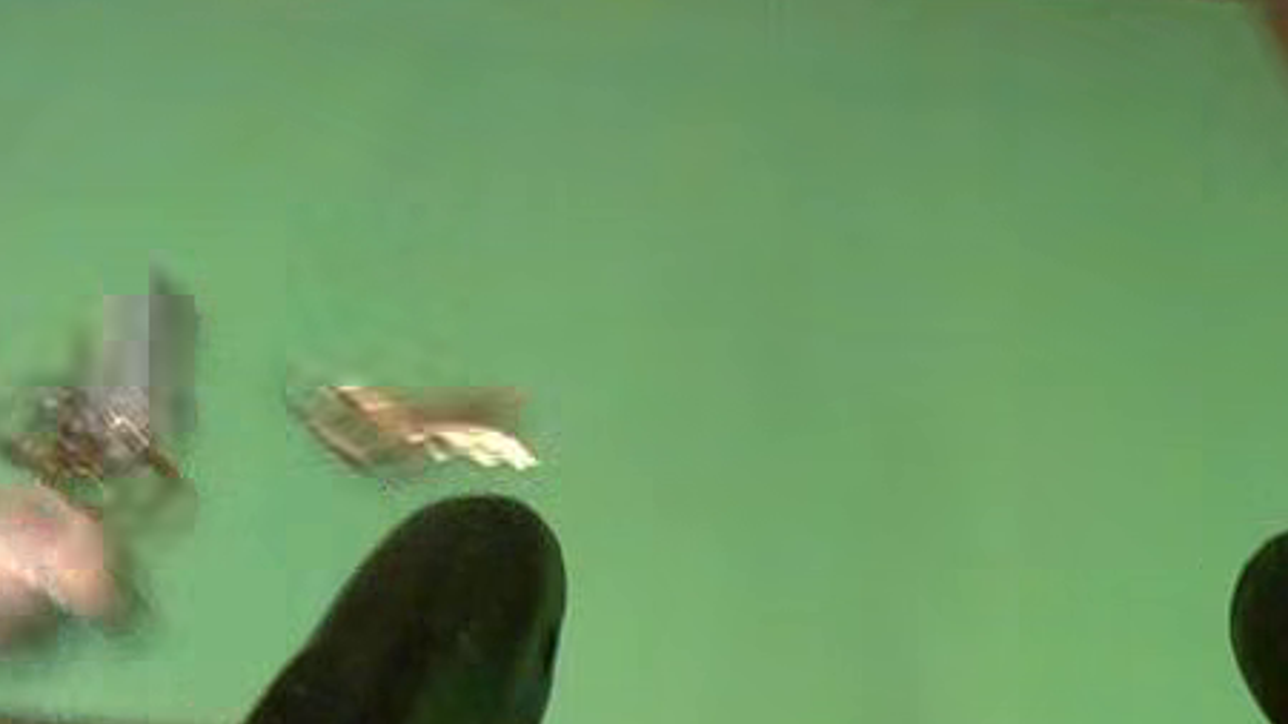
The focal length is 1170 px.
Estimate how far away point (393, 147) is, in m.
0.40
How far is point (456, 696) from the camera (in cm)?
7.6
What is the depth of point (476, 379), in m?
0.32
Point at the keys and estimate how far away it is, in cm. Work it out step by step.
Location: (416, 422)
Endpoints: (307, 427), (516, 427)
Apparent size = 516 - 307 = 209 px
Physical size ≈ 5.1 cm
Distance = focal length * physical size / apparent size = 1170 * 5.1 / 209 = 28.6 cm
